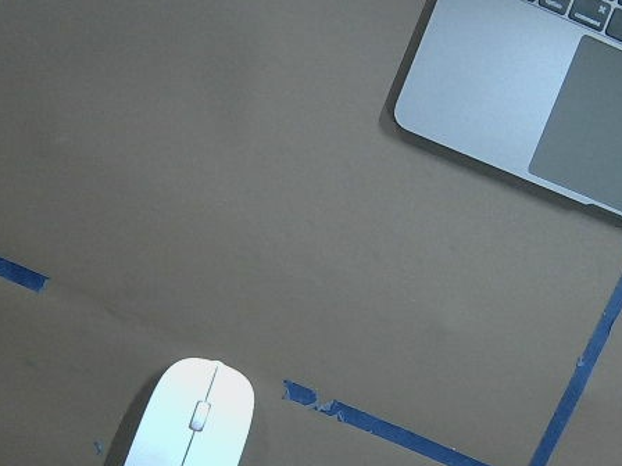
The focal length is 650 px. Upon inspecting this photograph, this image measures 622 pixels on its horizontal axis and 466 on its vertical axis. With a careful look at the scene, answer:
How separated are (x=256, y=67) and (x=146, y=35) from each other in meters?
0.06

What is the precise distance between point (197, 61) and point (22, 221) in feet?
0.42

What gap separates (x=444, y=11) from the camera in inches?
14.10

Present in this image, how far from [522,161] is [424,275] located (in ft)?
0.28

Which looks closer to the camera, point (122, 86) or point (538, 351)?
point (122, 86)

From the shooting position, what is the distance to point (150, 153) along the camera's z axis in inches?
13.99

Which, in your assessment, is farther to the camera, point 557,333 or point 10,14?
point 557,333

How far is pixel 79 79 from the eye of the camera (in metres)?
0.35

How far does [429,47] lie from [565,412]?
229mm

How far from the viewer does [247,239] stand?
36.3 cm

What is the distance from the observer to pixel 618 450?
38.7 cm

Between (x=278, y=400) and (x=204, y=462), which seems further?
(x=278, y=400)

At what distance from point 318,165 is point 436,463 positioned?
0.615ft

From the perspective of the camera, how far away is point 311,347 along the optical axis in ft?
1.22

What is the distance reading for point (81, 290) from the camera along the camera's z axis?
0.36 metres

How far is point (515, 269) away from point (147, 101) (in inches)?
9.01

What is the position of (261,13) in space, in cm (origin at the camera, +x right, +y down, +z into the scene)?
(-2.7, -12.1, 35.3)

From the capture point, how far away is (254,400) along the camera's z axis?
370 millimetres

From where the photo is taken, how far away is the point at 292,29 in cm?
35.4

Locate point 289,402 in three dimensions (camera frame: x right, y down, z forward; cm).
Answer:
(-1.2, 9.7, 37.2)

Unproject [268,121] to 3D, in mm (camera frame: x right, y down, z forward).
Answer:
(-23, -62, 358)
